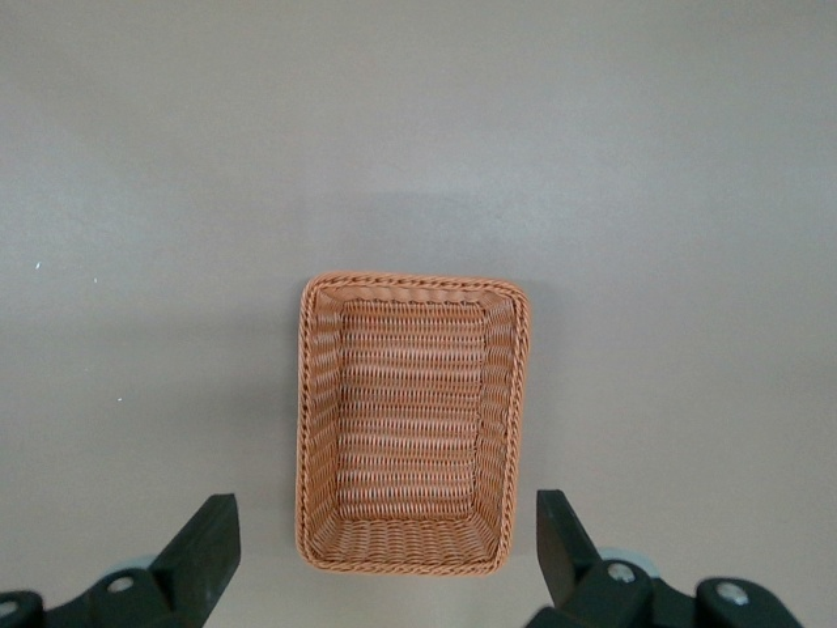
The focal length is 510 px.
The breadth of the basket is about 24cm.
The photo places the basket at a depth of 59cm.
